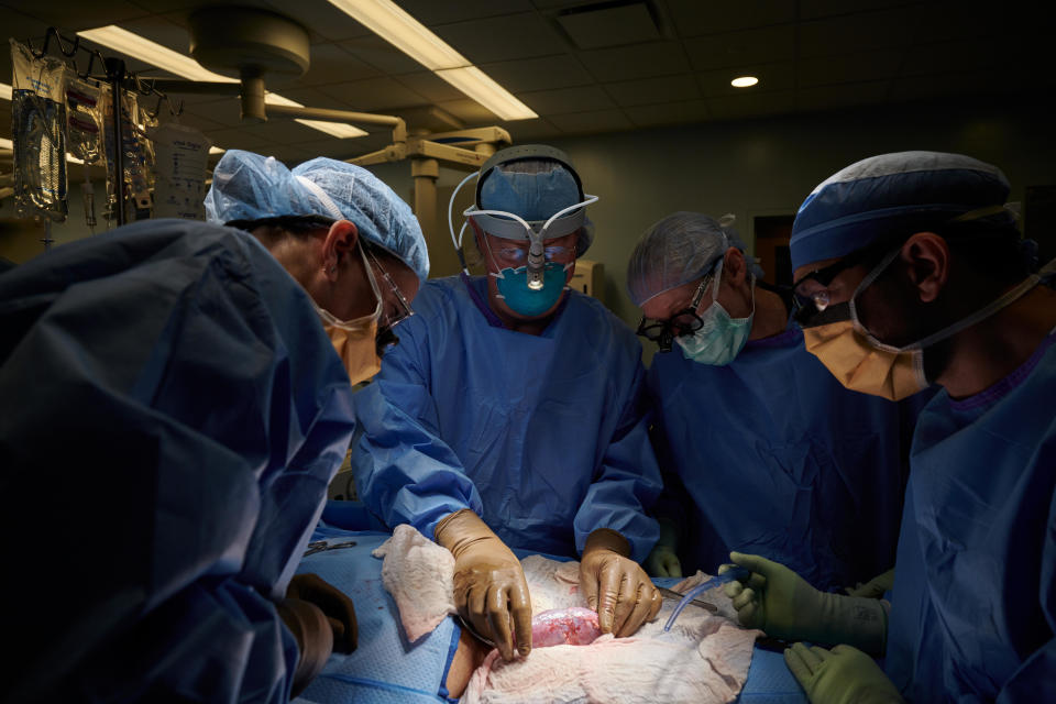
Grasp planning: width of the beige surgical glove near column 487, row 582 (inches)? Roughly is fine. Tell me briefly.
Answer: The beige surgical glove near column 487, row 582: about 3 inches.
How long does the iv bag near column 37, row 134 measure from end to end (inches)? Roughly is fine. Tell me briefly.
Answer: close to 9 inches
